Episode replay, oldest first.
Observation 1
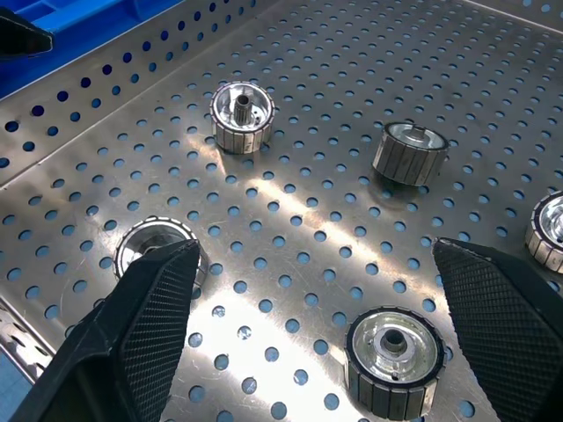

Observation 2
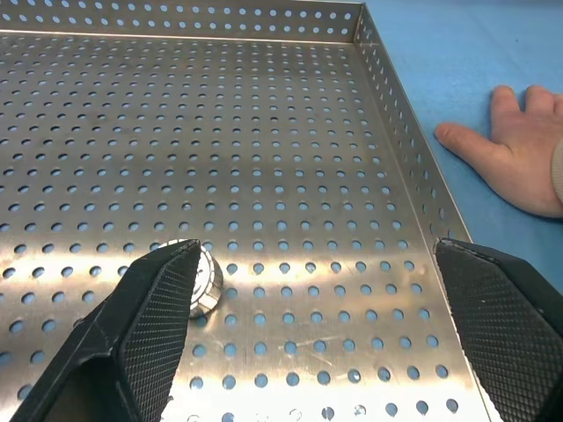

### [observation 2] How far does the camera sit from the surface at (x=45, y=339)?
I'd estimate 18.3 cm.

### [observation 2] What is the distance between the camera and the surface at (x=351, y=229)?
Looks like 24.2 cm.

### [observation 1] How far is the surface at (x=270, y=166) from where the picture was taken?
Roughly 22.1 cm from the viewpoint.

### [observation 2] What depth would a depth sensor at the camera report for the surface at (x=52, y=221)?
The depth is 22.9 cm.

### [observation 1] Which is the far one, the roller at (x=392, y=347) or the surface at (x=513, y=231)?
I'd go with the surface at (x=513, y=231).

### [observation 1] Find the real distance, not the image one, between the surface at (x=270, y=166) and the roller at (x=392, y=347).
They're about 12.8 cm apart.

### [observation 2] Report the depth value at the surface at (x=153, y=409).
About 7.1 cm.

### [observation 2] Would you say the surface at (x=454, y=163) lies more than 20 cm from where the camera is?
yes

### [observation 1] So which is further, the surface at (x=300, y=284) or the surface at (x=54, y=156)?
The surface at (x=54, y=156), by depth.

